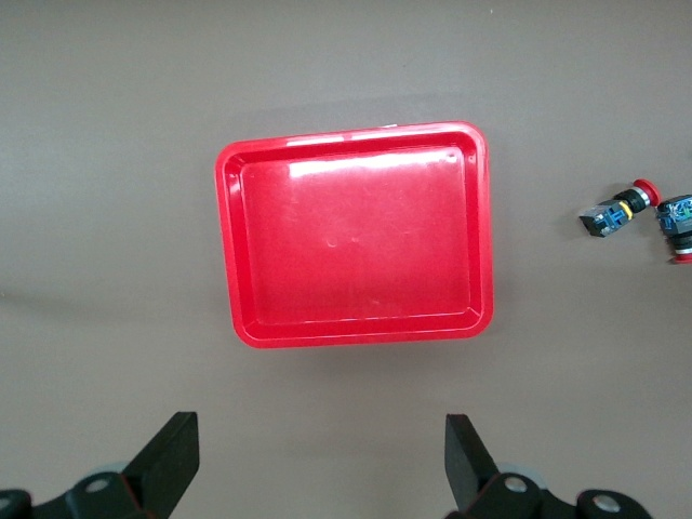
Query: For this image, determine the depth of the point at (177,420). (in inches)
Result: 5.5 inches
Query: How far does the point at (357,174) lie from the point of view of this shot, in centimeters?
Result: 52.9 centimeters
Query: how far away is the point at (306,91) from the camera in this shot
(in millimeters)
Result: 518 millimeters
